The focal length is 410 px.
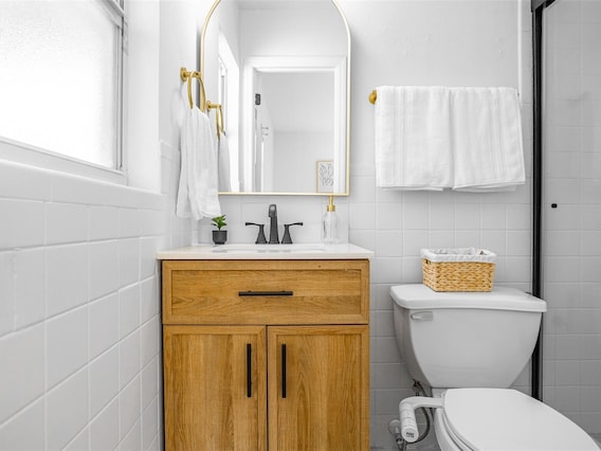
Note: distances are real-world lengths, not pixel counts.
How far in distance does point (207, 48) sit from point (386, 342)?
4.75ft

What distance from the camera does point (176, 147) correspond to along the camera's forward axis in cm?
147

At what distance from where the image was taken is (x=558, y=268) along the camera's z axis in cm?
169

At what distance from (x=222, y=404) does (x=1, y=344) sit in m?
0.78

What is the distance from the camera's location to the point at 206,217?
5.22 feet

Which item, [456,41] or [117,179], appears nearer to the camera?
[117,179]

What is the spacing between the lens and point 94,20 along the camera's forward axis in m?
1.12

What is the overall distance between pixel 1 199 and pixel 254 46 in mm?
1358

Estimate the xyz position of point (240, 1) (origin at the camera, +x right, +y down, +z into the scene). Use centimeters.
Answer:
(-25, -92, 170)

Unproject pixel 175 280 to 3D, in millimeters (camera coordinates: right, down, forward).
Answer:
(-378, 164, 1242)

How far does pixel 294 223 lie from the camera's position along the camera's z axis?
1746 mm

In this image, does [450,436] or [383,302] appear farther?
[383,302]

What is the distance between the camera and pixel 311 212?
1.78m

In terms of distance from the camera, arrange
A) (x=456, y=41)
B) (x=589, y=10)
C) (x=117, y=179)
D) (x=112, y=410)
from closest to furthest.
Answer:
1. (x=112, y=410)
2. (x=117, y=179)
3. (x=589, y=10)
4. (x=456, y=41)

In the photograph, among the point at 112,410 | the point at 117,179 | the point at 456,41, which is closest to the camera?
the point at 112,410

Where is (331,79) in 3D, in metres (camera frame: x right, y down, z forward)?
(0.13, -0.61, 1.73)

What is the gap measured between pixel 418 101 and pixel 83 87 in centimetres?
124

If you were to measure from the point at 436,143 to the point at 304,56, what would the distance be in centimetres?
65

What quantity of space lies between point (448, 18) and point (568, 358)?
1.49 metres

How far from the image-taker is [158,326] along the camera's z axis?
4.08 feet

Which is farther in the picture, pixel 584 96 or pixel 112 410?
pixel 584 96

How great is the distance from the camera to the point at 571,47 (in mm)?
1604

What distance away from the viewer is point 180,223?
152cm
